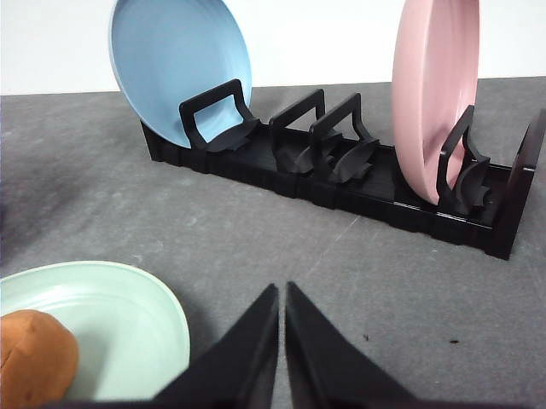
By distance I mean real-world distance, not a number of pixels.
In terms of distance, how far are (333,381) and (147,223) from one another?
330 millimetres

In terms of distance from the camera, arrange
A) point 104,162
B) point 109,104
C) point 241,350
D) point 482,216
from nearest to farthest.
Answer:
point 241,350, point 482,216, point 104,162, point 109,104

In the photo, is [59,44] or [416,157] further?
[59,44]

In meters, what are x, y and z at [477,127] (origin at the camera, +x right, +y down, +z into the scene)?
(0.250, -0.097, 0.494)

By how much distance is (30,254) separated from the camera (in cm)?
34.6

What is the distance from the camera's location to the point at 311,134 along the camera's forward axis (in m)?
0.347

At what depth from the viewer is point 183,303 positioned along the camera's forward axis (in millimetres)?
283

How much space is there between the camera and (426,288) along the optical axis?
277mm

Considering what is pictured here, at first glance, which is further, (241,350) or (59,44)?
(59,44)

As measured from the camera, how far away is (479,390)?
0.212 m

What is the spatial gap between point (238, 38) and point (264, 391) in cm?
50.0

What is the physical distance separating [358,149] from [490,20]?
0.381 metres

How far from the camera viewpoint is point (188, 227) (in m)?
0.362

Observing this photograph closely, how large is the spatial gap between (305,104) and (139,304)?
0.256 m

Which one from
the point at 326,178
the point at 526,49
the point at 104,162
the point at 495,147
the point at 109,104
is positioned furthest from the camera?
the point at 109,104

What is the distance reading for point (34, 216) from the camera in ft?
1.301

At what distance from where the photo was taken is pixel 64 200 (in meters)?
0.419

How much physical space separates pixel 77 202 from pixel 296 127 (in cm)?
29.1

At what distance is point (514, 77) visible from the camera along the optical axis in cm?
64.4

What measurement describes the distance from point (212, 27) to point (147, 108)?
0.154m

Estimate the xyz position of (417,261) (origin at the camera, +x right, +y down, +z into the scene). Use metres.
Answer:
(0.107, 0.045, 0.301)

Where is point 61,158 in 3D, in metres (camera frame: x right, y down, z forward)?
(-0.290, -0.060, 0.514)

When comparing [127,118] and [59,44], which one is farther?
[59,44]
